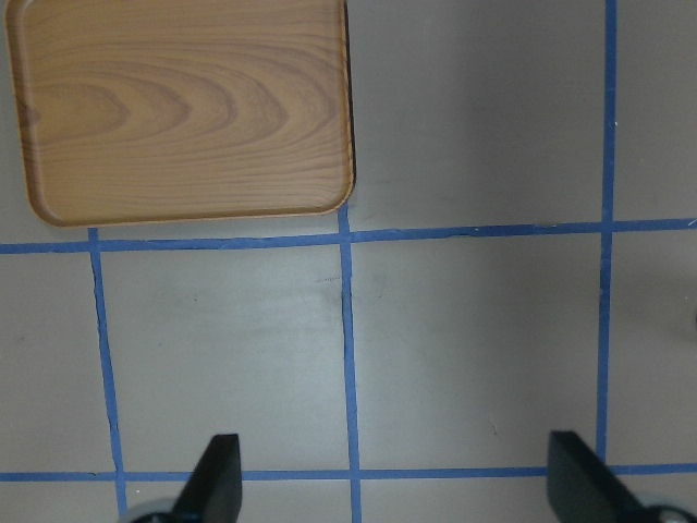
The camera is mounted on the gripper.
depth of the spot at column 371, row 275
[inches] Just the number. 18.8
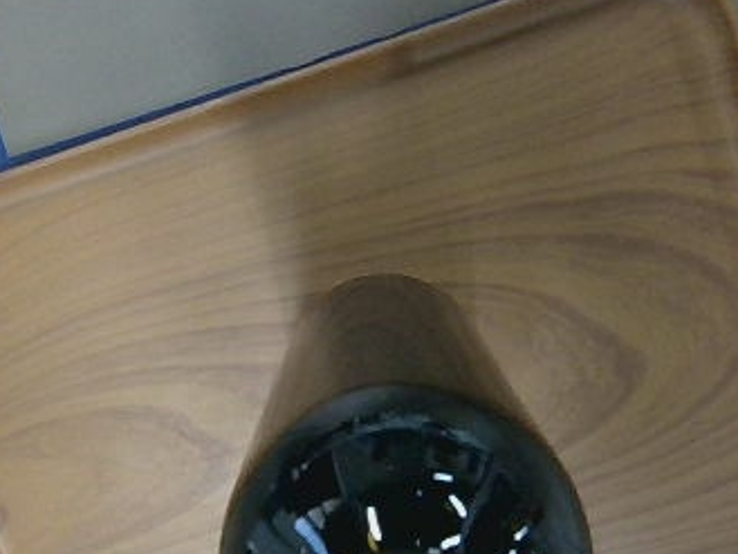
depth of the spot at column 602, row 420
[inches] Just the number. 14.3
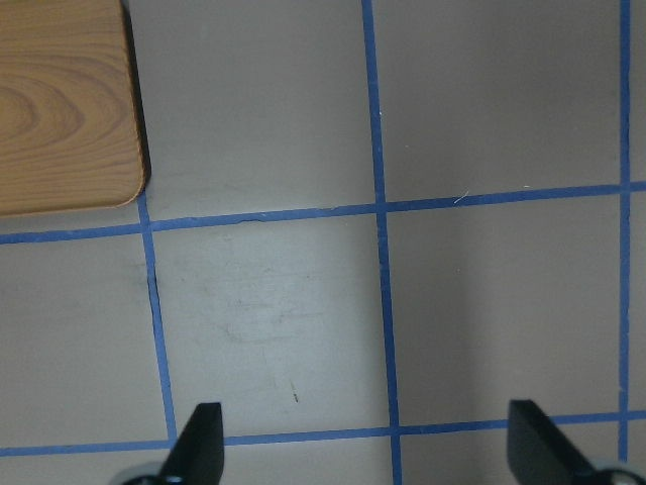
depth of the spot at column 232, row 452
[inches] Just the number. 20.0
